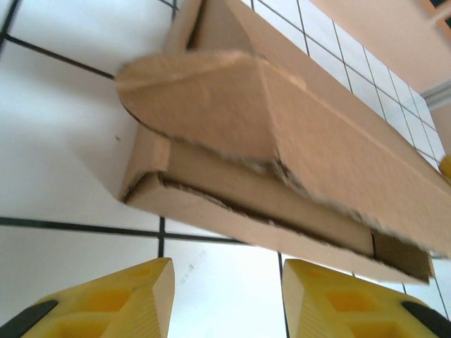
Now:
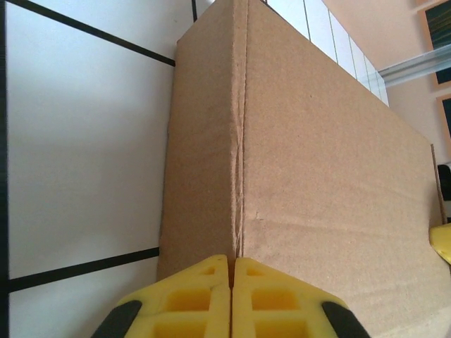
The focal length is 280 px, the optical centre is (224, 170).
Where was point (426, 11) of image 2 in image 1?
[446, 20]
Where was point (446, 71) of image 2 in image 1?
out of view
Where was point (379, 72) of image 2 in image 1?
[422, 94]
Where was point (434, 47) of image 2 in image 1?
out of view
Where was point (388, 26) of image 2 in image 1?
[409, 40]
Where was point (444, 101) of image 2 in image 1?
out of view
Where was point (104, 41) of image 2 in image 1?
out of view
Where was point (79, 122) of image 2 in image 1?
out of view
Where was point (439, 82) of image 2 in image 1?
out of view
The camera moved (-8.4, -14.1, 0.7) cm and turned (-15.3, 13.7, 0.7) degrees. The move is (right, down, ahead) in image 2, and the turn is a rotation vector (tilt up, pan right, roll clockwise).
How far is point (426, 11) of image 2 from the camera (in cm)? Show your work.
In image 1: (446, 20)
Lens distortion: small
Without the rotation = (446, 20) rotated by (15.3, -13.7, -0.7) degrees = (380, -62)
Disparity in y = -62 − 11 = -73 px
Pixels from centre = -62 − 170 = -232 px
Depth = (focal length × move down − pixels from centre × move ahead) / disparity = (280 × (-14.1) − (-232) × 0.7) / (-73) = (-3948 − (-162.4)) / (-73) = -3785.6 / (-73) = 51.9 cm
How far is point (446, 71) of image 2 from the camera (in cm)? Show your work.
In image 1: out of view, so can't triangulate
Depth by eye ≈ 69.8 cm
